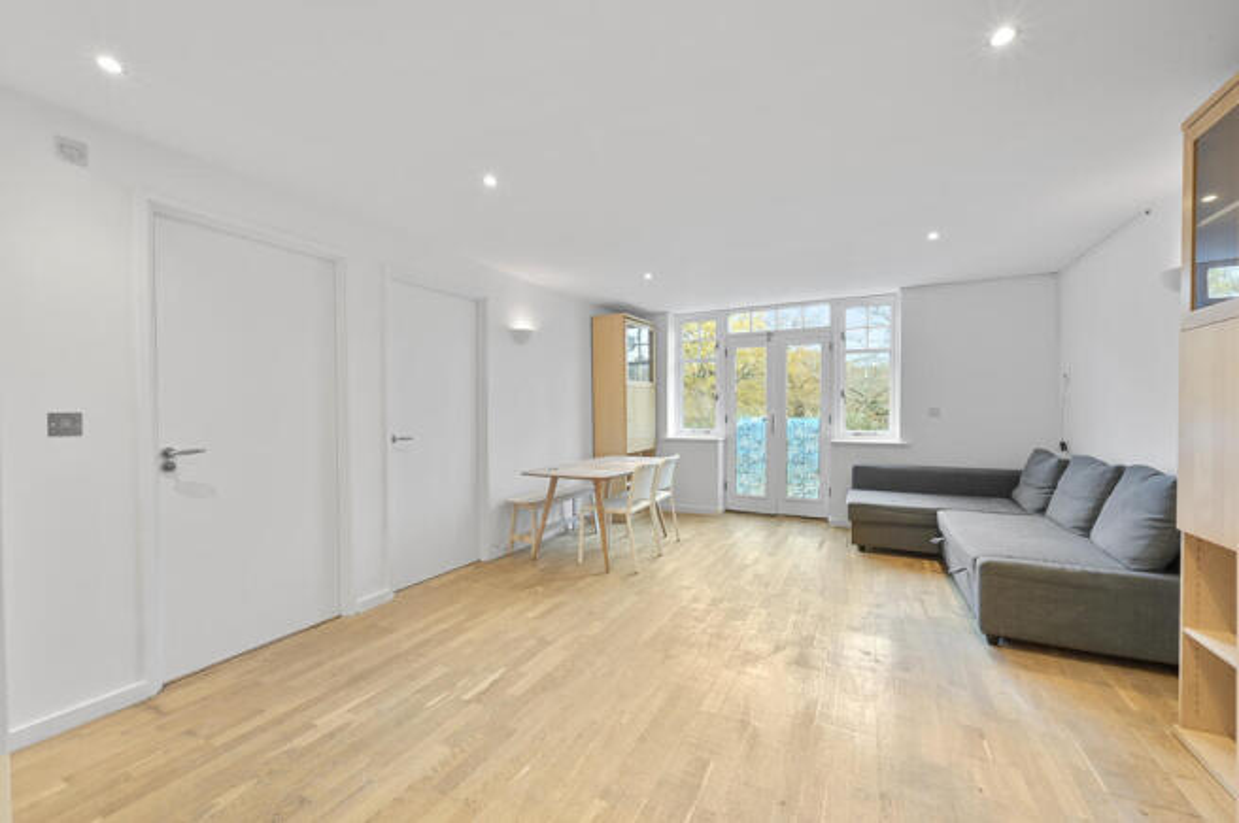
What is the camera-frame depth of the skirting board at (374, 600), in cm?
285.3
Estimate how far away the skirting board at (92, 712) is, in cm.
182.2
